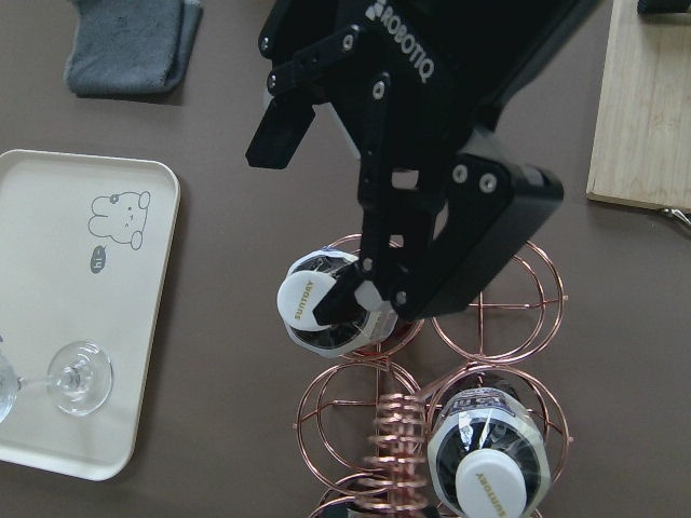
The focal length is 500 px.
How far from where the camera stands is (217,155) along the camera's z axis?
50.1 centimetres

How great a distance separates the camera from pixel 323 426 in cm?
44.7

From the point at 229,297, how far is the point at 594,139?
1.183ft

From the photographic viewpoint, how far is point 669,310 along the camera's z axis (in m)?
0.419

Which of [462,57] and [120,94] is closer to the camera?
[462,57]

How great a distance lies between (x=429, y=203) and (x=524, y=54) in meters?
0.057

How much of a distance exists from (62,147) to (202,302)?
23.3cm

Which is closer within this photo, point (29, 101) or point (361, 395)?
point (361, 395)

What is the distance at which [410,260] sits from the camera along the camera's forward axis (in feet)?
0.608

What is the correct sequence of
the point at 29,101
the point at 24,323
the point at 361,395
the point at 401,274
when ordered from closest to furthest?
the point at 401,274 < the point at 361,395 < the point at 24,323 < the point at 29,101

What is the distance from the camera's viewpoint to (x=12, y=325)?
1.657ft

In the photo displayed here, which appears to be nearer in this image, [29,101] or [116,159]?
[116,159]

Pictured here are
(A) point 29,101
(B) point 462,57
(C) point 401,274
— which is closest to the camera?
(B) point 462,57

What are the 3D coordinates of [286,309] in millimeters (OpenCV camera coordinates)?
(-33, 26, 275)

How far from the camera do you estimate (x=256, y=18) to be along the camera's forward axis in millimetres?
517

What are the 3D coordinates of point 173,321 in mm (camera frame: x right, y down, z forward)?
(-166, 57, 482)

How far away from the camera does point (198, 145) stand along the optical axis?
50.6 centimetres

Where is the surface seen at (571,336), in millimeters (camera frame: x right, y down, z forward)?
(192, 63, 428)

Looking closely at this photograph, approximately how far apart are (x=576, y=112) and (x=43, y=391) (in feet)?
1.868

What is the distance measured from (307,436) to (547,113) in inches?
14.34

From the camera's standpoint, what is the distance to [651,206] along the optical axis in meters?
0.427

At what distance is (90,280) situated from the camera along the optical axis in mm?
500

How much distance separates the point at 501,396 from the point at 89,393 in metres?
0.378
